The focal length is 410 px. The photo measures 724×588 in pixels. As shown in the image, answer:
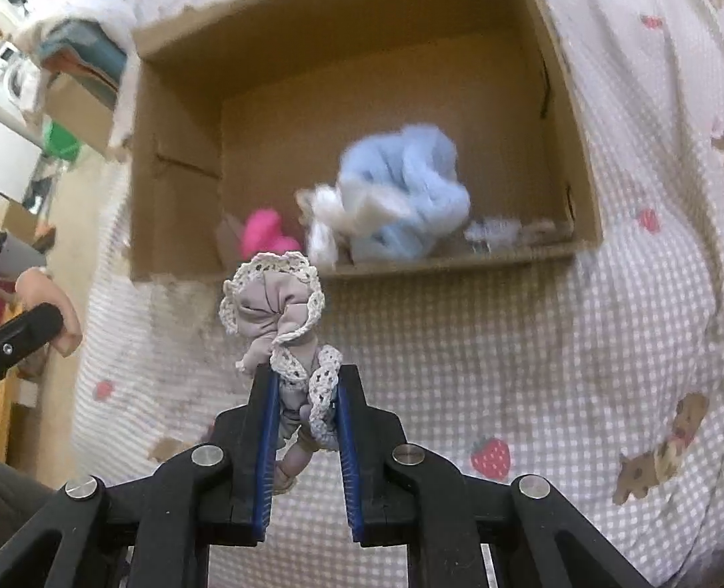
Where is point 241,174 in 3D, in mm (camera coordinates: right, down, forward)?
(-104, -104, 336)

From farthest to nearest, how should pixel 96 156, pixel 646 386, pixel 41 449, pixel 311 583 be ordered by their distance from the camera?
pixel 96 156 → pixel 41 449 → pixel 311 583 → pixel 646 386

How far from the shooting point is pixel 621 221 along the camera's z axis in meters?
0.23

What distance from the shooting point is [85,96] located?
2.345 feet

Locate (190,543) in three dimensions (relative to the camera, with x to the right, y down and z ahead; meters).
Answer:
(-0.025, 0.040, 0.052)

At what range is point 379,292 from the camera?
0.26 m

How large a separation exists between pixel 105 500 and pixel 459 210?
198mm

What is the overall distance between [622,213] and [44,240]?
7.267 ft

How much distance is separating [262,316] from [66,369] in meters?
1.45

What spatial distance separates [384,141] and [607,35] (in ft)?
0.79

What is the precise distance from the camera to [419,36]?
269 mm

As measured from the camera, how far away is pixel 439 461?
7.7cm

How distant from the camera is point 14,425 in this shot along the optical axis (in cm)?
117.9

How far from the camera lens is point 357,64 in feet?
0.97

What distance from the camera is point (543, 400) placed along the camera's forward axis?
209mm

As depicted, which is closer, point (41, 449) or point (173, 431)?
point (173, 431)

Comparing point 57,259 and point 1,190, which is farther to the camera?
point 1,190

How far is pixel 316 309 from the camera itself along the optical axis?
12.2 centimetres

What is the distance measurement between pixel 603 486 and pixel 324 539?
16.1 centimetres

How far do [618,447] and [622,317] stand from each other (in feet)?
0.23

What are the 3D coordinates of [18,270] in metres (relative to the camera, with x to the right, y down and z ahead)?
(-1.519, -0.086, 1.355)

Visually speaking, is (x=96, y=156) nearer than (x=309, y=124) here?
No

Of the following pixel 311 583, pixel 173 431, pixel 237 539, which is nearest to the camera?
pixel 237 539
